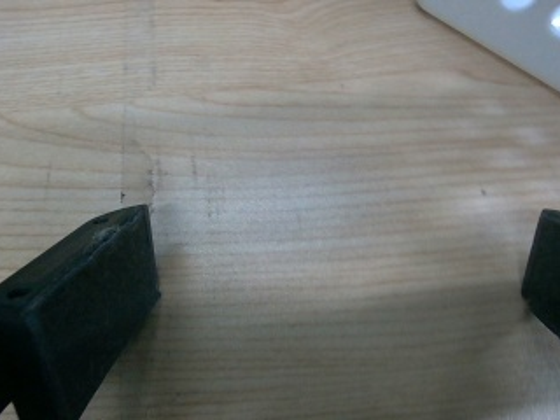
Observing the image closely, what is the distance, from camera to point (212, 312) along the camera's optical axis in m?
0.094

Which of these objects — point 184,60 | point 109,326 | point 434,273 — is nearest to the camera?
point 109,326

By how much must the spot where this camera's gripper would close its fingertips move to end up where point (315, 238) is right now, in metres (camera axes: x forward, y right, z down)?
(-0.012, -0.008, 0.005)

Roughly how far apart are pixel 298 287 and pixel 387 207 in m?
0.032

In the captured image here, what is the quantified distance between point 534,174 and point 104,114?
12.5cm

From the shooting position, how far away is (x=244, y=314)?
0.307 ft

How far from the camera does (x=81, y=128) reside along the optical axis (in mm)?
114

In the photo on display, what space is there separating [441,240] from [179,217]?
6.9 cm

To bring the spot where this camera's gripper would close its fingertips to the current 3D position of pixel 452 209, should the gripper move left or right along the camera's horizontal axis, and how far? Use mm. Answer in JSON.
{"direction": "right", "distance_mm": 29}

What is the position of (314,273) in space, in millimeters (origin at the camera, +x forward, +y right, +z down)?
(96, 9, 16)

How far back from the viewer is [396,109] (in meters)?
0.110

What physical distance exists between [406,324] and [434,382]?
14mm

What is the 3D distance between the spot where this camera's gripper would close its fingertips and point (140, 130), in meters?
0.063

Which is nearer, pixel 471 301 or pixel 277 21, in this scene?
pixel 471 301

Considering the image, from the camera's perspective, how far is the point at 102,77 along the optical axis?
0.120 metres

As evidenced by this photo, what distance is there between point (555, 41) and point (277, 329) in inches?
4.13

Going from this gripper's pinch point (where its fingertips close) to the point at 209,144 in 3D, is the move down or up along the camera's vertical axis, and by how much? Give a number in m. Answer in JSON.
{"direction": "up", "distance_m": 0.021}

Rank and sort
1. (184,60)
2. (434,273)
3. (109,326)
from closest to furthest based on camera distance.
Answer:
(109,326) → (434,273) → (184,60)

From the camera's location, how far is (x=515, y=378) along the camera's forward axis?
0.277 feet

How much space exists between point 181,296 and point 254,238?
0.023 meters

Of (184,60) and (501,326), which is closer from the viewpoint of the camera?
(501,326)

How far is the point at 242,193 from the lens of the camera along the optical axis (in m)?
0.104

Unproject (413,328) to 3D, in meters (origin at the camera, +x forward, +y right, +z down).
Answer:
(0.090, 0.032, 0.029)

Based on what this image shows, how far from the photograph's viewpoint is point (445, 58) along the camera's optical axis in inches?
4.56

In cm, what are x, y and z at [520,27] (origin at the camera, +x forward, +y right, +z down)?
(10.1, 6.7, -5.1)

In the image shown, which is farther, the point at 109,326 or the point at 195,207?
the point at 195,207

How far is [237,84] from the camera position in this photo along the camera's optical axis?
0.116 metres
